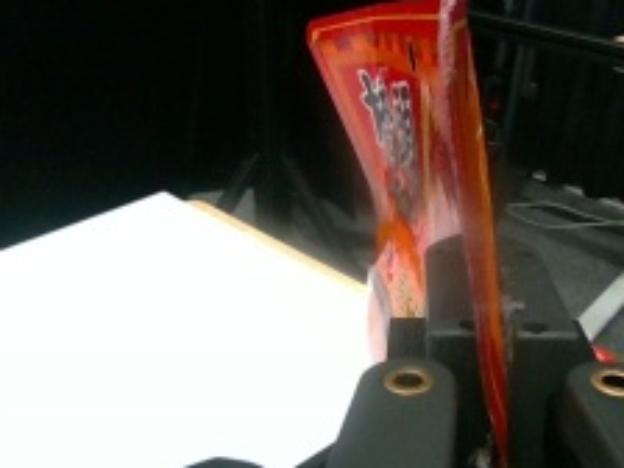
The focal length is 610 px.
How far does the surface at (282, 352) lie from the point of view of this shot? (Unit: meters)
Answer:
roughly 0.57 m
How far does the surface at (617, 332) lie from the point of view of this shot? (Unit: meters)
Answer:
roughly 1.55 m
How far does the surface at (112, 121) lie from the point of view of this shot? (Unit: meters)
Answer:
roughly 1.53 m
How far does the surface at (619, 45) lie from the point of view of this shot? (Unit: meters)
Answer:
roughly 1.00 m
